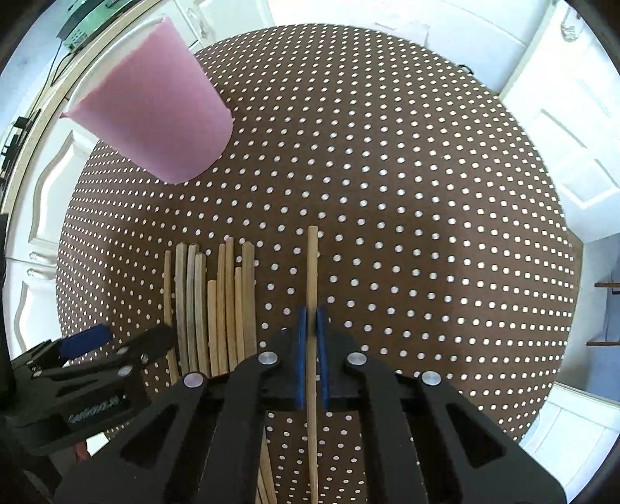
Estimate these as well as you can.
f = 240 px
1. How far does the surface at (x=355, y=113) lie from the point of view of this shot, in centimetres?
15.6 centimetres.
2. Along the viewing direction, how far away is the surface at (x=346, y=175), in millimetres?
148 millimetres.
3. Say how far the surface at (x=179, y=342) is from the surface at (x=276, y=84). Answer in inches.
8.7 inches.
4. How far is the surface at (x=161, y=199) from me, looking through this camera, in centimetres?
16.4 centimetres.
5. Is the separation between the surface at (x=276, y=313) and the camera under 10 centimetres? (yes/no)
No.
